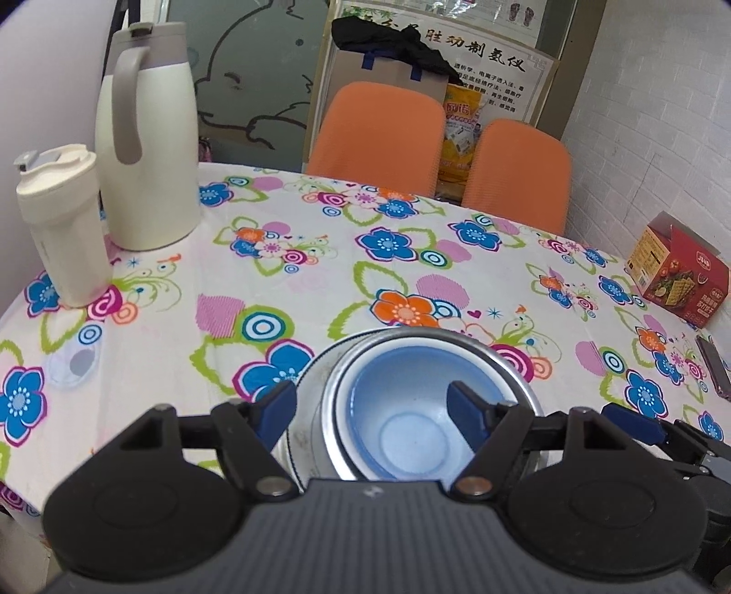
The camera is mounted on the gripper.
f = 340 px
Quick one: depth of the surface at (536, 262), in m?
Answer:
0.498 m
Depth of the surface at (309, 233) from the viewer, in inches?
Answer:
16.4 in
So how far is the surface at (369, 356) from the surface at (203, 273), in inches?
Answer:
8.6 in
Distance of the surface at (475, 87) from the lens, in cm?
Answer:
115.8 cm
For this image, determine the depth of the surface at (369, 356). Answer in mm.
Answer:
209 mm
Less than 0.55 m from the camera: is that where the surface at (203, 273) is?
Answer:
yes
